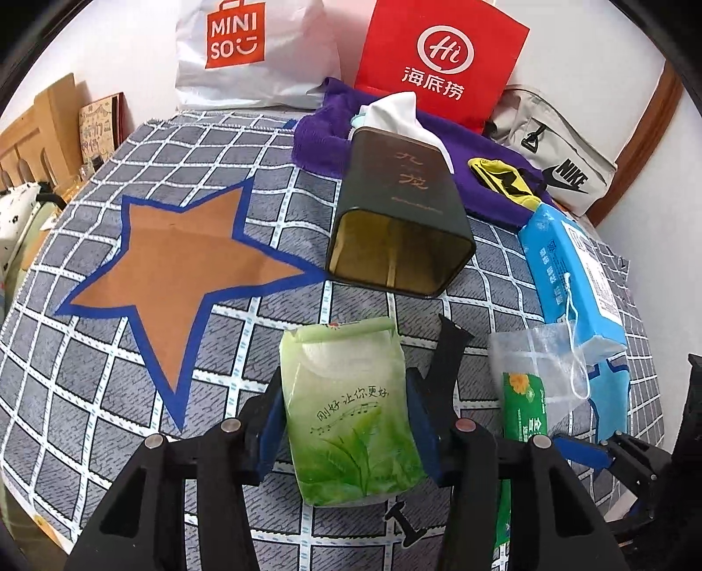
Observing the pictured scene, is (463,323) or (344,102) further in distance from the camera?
(344,102)

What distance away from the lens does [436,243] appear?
0.453 ft

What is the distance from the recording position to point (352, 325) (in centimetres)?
11.1

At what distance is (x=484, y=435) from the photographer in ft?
0.222

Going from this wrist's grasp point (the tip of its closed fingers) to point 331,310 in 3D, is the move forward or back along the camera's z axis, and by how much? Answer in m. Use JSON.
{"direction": "forward", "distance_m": 0.032}

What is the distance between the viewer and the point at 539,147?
324mm

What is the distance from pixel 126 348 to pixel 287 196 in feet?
0.535

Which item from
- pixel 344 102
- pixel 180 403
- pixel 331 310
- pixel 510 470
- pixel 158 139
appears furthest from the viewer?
pixel 344 102

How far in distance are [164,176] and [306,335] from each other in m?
0.226

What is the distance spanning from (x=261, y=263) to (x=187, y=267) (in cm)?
5.1

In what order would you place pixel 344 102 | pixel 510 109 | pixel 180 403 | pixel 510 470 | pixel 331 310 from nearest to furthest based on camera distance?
pixel 510 470, pixel 180 403, pixel 331 310, pixel 344 102, pixel 510 109

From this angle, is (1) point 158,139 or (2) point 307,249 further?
(1) point 158,139

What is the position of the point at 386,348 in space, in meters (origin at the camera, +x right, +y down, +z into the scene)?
(0.016, 0.018, 0.110)

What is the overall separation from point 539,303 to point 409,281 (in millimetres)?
155

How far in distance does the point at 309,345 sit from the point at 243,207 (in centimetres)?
14.2

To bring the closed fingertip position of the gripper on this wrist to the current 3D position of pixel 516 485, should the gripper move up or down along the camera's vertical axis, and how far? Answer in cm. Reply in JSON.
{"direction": "down", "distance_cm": 2.1}

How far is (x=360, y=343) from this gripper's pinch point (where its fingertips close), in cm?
3.0

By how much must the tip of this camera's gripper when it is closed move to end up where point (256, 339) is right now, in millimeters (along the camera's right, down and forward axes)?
(-50, -16, 11)

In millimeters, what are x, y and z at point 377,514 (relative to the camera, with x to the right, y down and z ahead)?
(16, 106, 107)

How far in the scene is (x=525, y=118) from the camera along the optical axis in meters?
0.309

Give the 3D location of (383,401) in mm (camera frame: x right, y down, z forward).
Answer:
(14, 37, 100)

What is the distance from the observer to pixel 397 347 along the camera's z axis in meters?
0.112

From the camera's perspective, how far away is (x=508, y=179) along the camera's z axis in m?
0.279

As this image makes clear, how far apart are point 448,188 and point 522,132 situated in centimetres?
37.9

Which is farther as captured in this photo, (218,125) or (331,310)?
(218,125)

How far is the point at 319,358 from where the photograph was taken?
0.102m

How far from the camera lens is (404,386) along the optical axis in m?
0.105
